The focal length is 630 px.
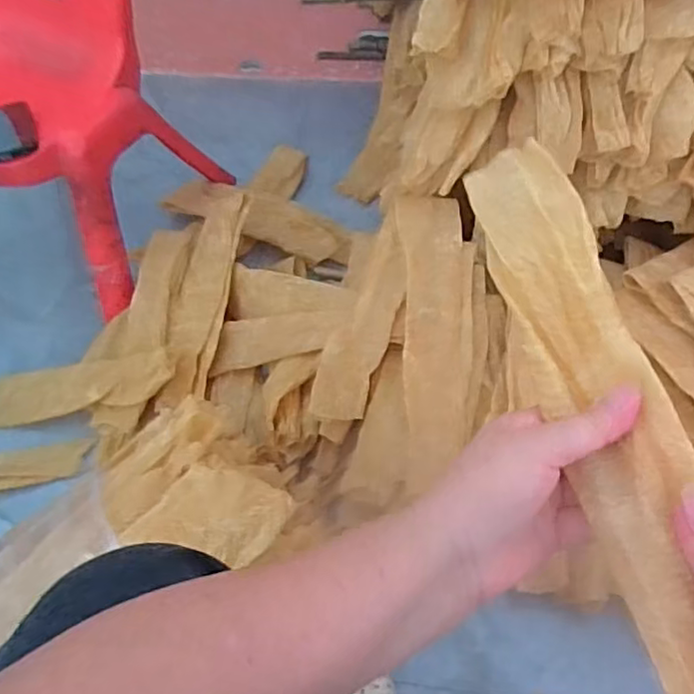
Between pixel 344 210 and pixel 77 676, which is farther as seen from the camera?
pixel 344 210

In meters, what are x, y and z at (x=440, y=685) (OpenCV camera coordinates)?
(0.107, 0.378, 0.673)

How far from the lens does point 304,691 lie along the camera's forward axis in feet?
0.815

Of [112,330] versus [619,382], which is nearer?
[619,382]

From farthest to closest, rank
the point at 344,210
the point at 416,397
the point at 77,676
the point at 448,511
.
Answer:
the point at 344,210, the point at 416,397, the point at 448,511, the point at 77,676

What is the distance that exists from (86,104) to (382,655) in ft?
2.950

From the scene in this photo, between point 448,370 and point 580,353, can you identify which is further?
point 448,370

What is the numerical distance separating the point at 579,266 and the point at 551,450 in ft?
0.348

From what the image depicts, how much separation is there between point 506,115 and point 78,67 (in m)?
0.611

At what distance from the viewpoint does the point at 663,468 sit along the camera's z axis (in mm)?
280

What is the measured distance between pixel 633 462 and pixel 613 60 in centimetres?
58.8

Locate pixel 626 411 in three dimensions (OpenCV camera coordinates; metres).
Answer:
(0.135, 0.032, 0.293)

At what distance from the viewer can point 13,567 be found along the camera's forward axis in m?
0.633

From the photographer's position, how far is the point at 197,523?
0.562 metres

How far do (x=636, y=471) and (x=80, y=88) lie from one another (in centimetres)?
93.7

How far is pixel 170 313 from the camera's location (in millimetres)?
934

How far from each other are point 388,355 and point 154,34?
98.2cm

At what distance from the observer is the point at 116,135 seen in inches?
35.19

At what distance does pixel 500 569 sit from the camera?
0.286 meters

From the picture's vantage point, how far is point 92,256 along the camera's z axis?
3.032 feet

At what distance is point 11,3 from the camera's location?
0.973 meters

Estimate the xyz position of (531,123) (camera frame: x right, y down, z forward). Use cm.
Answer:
(22.6, -26.5, 76.8)

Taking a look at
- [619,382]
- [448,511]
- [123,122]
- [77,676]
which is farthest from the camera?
[123,122]
